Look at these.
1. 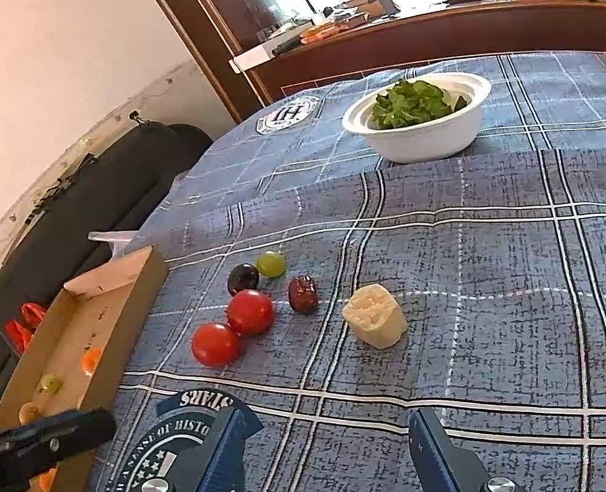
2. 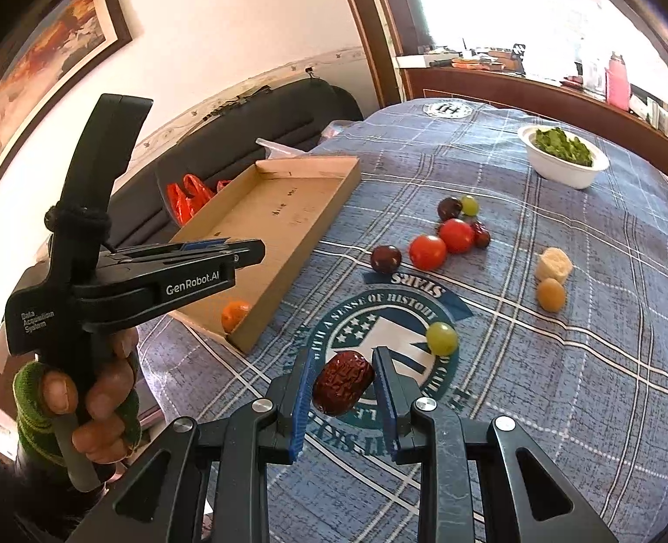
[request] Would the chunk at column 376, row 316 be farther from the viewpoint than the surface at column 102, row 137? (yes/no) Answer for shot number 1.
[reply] no
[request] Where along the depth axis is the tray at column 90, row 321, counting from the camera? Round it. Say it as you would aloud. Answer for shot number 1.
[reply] forty-two centimetres
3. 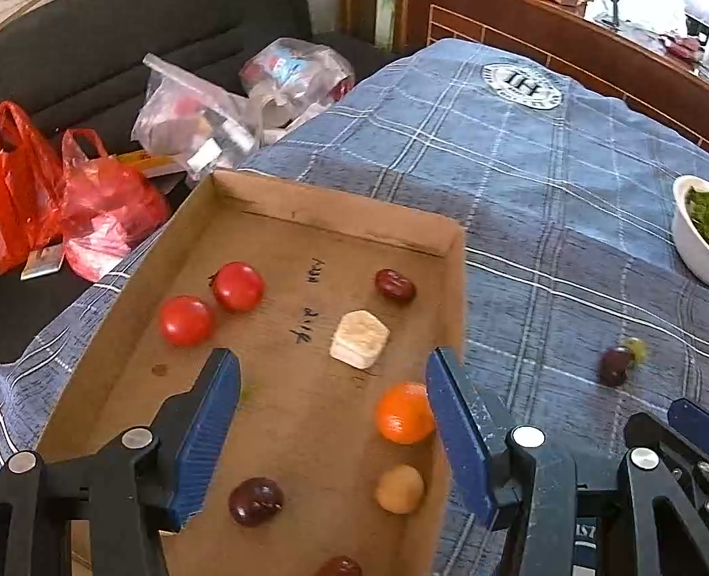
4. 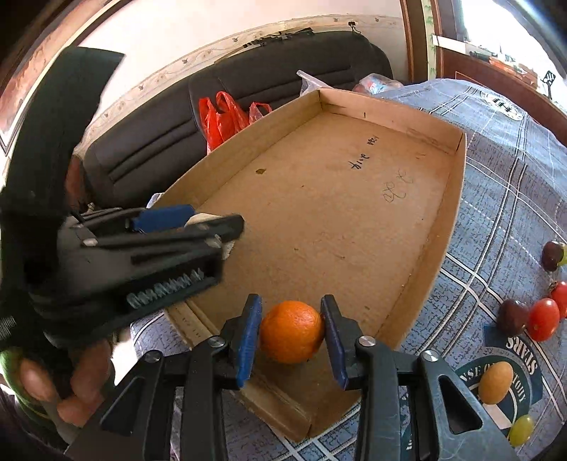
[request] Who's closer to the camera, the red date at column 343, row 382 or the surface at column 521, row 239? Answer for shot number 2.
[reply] the red date at column 343, row 382
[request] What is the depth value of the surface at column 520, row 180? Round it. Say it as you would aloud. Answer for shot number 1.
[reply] twenty-six centimetres
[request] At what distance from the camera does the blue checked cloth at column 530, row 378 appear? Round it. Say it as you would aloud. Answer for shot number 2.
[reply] fourteen centimetres
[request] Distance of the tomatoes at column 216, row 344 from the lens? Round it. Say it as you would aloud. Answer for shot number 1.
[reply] twenty-four centimetres
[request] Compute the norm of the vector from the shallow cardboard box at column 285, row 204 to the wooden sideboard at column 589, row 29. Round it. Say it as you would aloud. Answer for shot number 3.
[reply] seventy-nine centimetres
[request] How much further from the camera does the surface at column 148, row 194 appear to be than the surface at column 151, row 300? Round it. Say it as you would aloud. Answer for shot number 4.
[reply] ninety-three centimetres
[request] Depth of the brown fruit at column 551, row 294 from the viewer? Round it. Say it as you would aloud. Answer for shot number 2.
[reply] sixteen centimetres
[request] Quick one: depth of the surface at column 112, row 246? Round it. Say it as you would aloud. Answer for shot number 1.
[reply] one hundred ten centimetres
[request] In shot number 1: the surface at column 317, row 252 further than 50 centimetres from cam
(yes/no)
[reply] no
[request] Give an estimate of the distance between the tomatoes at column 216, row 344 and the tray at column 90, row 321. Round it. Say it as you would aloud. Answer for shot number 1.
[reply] twenty-eight centimetres
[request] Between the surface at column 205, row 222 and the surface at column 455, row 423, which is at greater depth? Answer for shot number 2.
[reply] the surface at column 205, row 222
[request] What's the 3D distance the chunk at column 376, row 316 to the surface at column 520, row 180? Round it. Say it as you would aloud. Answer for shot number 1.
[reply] eighteen centimetres
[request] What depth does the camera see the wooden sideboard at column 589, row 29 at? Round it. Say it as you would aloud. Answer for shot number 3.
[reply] sixty-five centimetres
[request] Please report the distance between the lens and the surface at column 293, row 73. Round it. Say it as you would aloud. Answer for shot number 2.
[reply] one hundred twenty centimetres
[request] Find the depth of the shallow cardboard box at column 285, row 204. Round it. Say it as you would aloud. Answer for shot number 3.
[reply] thirty-two centimetres
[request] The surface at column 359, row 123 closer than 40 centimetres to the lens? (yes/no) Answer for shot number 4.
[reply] yes
